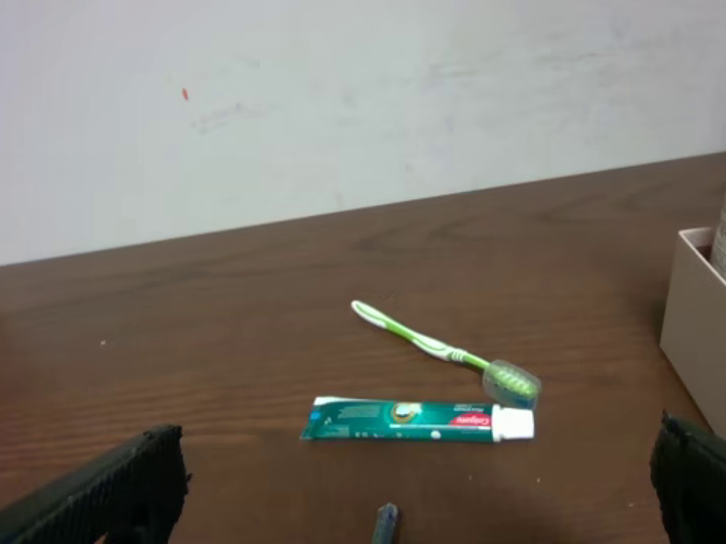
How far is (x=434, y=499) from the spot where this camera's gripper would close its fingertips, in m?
0.196

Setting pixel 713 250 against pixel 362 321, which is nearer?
pixel 713 250

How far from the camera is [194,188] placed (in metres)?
0.615

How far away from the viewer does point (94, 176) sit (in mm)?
610

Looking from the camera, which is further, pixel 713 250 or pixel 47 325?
pixel 47 325

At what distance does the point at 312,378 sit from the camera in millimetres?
371

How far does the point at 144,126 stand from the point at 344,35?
0.813ft

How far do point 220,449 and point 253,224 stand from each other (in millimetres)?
360

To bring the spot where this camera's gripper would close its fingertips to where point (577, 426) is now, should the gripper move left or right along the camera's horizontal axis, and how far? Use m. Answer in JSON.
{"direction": "right", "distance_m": 0.121}

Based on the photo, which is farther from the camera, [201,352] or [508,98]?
[508,98]

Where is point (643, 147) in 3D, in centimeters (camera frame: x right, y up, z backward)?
(34.6, 15.4, -57.4)

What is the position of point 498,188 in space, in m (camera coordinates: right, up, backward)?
(0.171, 0.105, -0.604)

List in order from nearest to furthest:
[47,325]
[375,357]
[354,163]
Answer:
[375,357] < [47,325] < [354,163]

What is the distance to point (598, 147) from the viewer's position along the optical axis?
0.575 m

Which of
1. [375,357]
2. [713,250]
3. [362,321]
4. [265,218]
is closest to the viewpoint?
[713,250]

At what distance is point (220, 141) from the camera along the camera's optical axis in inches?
22.99

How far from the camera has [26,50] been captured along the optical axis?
540 mm

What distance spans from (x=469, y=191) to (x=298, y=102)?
230mm

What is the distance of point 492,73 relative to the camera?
53.5cm

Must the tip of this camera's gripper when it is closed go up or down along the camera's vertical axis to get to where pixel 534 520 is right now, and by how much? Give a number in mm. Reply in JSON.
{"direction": "down", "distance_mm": 94}

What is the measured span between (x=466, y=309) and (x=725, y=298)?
20.1cm

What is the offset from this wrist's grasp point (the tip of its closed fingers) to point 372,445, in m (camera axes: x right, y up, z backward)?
(-0.001, -0.074, -0.211)

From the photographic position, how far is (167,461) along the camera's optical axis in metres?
0.092

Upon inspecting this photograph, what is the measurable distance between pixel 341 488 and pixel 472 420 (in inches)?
3.37

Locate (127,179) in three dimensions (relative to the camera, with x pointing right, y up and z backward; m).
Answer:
(-0.278, 0.111, -0.610)

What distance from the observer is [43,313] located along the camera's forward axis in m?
0.542
